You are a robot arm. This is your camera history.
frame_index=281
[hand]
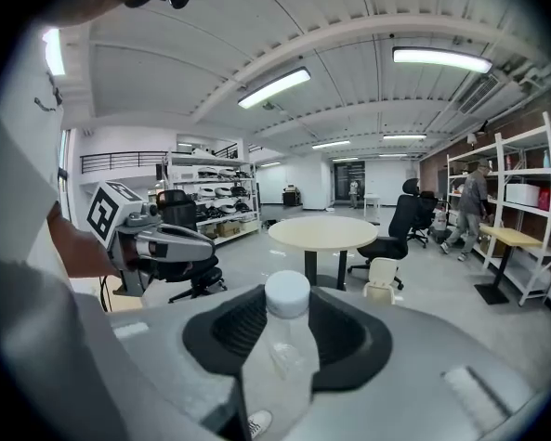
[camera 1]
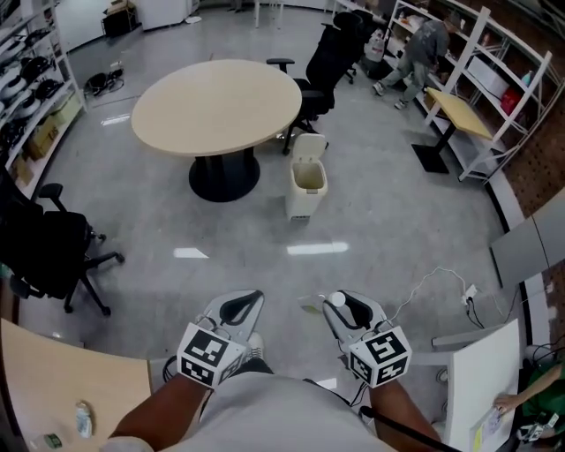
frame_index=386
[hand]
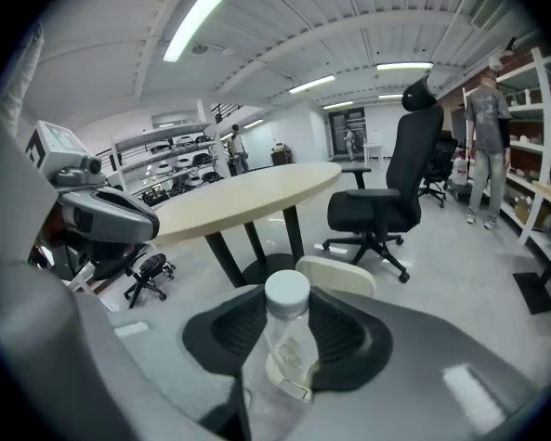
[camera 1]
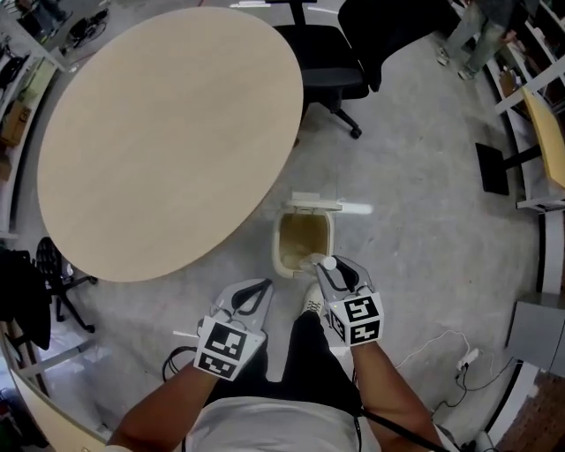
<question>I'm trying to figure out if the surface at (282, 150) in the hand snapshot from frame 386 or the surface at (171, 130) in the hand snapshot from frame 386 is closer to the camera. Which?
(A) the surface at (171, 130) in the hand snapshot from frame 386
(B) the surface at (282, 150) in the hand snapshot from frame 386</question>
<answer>(A)</answer>
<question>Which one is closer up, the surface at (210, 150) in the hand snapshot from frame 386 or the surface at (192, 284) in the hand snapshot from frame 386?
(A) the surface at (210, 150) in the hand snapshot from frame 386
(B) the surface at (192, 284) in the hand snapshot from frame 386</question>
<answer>(B)</answer>
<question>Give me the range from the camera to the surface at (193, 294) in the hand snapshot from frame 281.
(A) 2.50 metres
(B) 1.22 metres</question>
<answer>(B)</answer>
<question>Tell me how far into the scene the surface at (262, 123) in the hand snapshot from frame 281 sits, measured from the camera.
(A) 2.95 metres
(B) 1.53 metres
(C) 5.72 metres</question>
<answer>(A)</answer>
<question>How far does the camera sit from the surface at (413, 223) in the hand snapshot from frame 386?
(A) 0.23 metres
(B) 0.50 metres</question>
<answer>(B)</answer>
